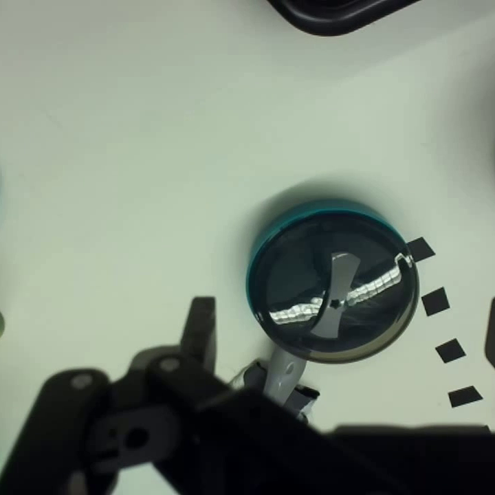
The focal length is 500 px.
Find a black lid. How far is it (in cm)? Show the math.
Location: (333, 289)
Opposite edges: (257, 319), (410, 256)
Span in the image = sqrt((410 - 257)**2 + (319 - 256)**2) = 165 px
Real span ~ 11.1 cm
Distance from the camera = focal length * real span / span in the image = 500 * 11.1 / 165 = 33.6 cm
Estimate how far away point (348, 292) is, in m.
0.336
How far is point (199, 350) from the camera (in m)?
0.126
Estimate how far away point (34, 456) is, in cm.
8.7
